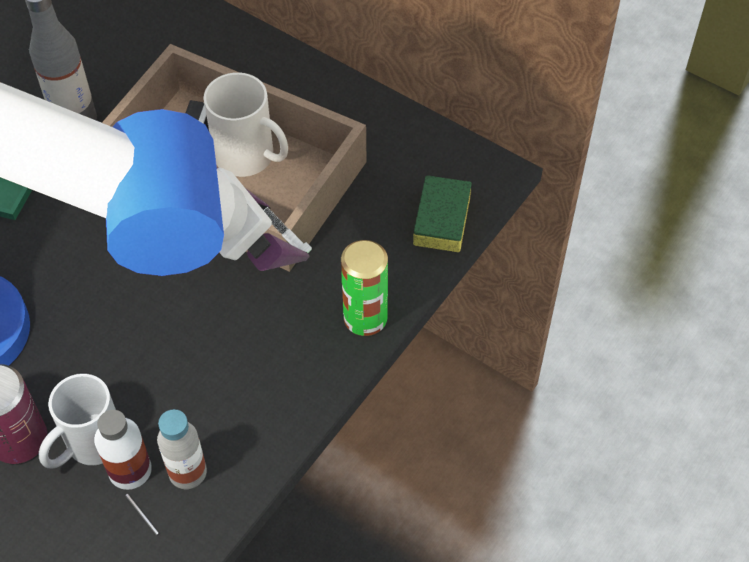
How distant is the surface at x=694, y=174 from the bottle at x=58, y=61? About 1.50 m.
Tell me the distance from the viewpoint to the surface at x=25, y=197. About 1.64 m.
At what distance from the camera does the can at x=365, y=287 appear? About 1.43 m.
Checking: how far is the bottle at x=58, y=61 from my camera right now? About 1.59 m.
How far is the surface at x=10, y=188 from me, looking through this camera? About 1.65 m.
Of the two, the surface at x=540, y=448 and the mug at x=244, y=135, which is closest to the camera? The mug at x=244, y=135.
